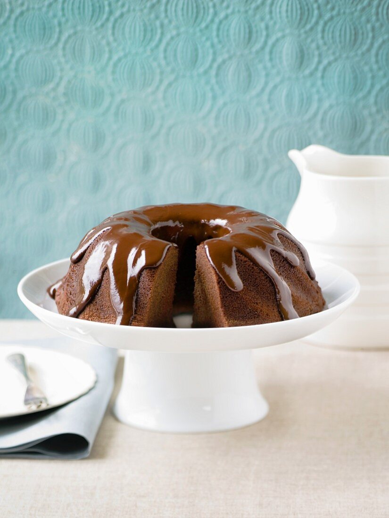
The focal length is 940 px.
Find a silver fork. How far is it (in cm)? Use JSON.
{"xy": [31, 387], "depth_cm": 84.3}
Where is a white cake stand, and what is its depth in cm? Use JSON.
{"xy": [188, 358], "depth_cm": 83.8}
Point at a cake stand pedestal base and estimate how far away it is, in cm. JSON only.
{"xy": [189, 392], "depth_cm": 83.9}
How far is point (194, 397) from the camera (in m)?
0.839
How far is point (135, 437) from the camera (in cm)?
82.3
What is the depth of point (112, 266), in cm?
81.1
